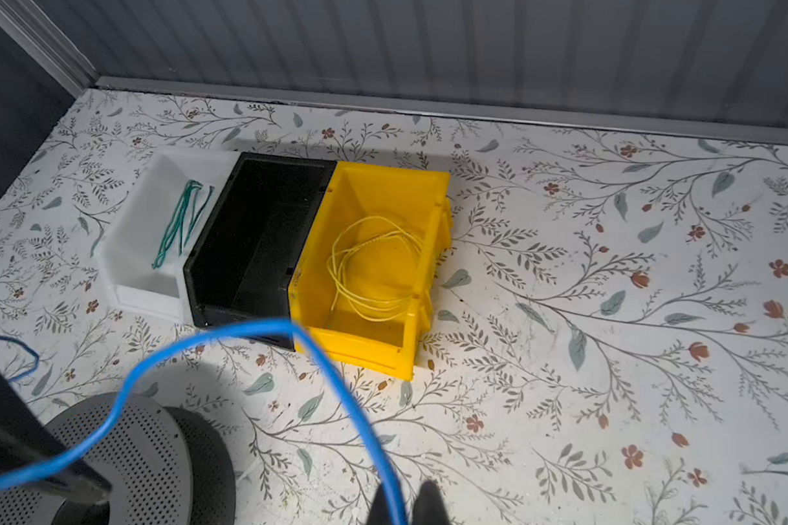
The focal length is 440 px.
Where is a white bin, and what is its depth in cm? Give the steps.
Position in the image: (126, 282)
Edge pixels: (131, 311), (185, 148)
Apparent size = √((185 − 131)² + (311 − 148)²) = 172 px
Physical size ≈ 18.5 cm
Distance = focal length × physical size / apparent size = 440 × 18.5 / 172 = 47.3 cm
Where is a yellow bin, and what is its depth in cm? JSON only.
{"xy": [358, 344], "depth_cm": 39.9}
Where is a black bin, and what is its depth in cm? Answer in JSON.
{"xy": [249, 257], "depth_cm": 50.9}
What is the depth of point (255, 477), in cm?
40.8
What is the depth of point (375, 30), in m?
0.54
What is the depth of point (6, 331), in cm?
54.8
